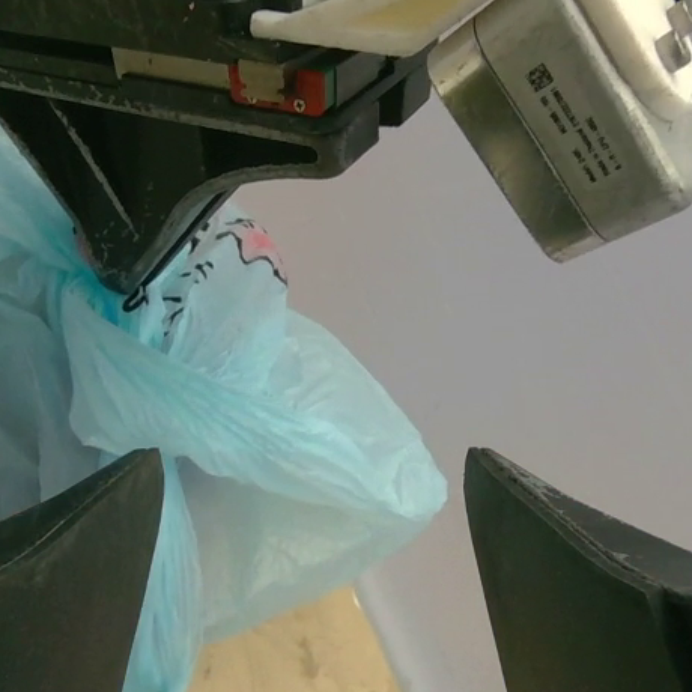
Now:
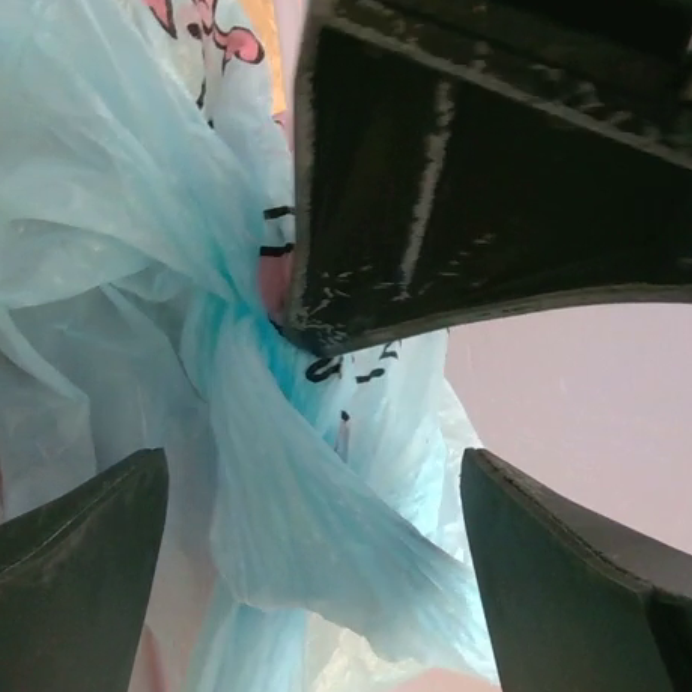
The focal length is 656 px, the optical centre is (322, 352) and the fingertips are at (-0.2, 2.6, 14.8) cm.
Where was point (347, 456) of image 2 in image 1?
[169, 351]
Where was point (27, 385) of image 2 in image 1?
out of view
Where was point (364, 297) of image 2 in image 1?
[121, 243]
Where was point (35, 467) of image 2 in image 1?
out of view
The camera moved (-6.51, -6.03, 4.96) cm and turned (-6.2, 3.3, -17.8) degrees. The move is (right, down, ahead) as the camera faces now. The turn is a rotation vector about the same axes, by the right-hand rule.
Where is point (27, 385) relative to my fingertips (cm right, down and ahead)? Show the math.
Same point in image 1: out of view, so can't triangulate
Estimated depth ≈ 16.1 cm
Right of the camera = (x − centre x) × depth / focal length = (27 − 322) × 16.1 / 656 = -7.2 cm
Down from the camera = (y − centre y) × depth / focal length = (385 − 352) × 16.1 / 656 = 0.8 cm
Offset = (right, down, depth) − fingertips = (-7.2, 0.8, 16.1) − (-0.2, 2.6, 14.8) = (-7.0, -1.8, 1.3) cm
Would the fingertips close on that exact spot? no
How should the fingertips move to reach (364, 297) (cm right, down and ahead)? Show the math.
Same point in image 1: (121, 243)
Lens distortion: small
With the camera's turn undone = (121, 243) rotated by (6.2, -3.3, 17.8) degrees = (129, 101)
Disparity in x = 129 − 364 = -235 px
Pixels from centre = 129 − 322 = -193 px
Depth = (focal length × move right − pixels from centre × move ahead) / disparity = (656 × (-6.51) − (-193) × 4.96) / (-235) = (-4270.56 − (-957.28)) / (-235) = -3313.28 / (-235) = 14.1 cm
Right of the camera = (x − centre x) × depth / focal length = (364 − 322) × 14.1 / 656 = 0.9 cm
Down from the camera = (y − centre y) × depth / focal length = (297 − 352) × 14.1 / 656 = -1.2 cm
Offset = (right, down, depth) − fingertips = (0.9, -1.2, 14.1) − (-0.2, 2.6, 14.8) = (1.1, -3.8, -0.7) cm
Would the fingertips close on that exact spot? no
